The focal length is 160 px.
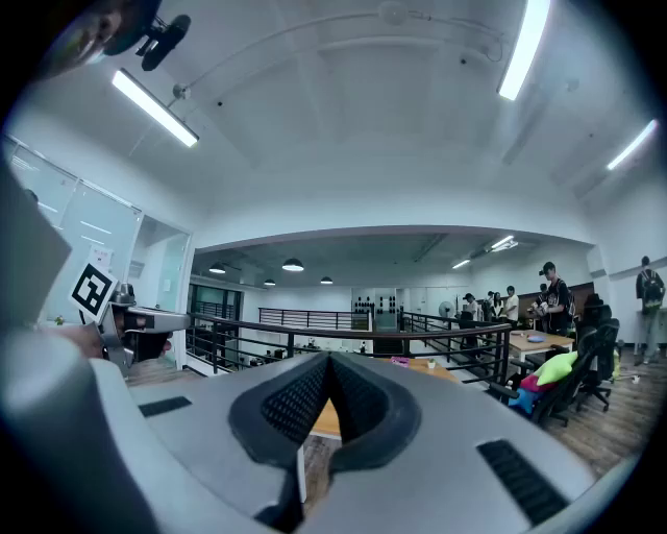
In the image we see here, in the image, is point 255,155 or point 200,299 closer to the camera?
point 255,155

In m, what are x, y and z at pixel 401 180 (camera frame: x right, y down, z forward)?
(0.887, -1.198, 1.764)

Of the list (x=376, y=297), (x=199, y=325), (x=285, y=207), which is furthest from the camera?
(x=376, y=297)

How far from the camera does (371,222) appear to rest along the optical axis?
169.8 cm

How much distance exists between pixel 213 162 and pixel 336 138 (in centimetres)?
217.1

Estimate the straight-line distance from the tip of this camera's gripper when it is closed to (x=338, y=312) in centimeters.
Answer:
730.8

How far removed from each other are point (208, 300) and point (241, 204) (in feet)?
17.495

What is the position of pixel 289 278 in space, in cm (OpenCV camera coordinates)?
(-207.2, 25.1, 728.3)

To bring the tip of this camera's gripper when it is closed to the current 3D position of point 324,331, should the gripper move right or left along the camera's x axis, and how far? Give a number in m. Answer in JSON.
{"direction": "left", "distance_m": 0.083}

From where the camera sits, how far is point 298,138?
6.445 ft

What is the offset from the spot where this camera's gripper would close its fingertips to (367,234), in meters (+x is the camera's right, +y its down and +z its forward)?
(0.428, -0.537, 1.762)

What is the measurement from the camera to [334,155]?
6.767 feet

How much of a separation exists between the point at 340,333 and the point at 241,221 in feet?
7.056

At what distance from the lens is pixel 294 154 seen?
220.1 cm

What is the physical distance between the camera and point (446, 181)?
163.5cm

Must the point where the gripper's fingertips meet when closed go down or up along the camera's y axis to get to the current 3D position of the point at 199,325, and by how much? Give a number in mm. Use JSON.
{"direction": "down", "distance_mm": 2014}

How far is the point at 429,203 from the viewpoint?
1.612 m

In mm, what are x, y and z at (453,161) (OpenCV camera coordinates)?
(1767, -1648, 1669)

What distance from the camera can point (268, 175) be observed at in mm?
2258

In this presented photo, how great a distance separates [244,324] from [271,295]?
20.299 ft

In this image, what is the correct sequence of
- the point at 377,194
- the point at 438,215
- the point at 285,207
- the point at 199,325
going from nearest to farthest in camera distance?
the point at 438,215, the point at 377,194, the point at 285,207, the point at 199,325

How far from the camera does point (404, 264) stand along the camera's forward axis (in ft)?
20.992

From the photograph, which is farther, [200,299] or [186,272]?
[200,299]

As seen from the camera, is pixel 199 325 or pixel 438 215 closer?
pixel 438 215

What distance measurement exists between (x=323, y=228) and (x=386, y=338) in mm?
1386

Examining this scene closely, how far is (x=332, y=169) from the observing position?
201.9 cm

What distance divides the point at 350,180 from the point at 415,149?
116.0cm
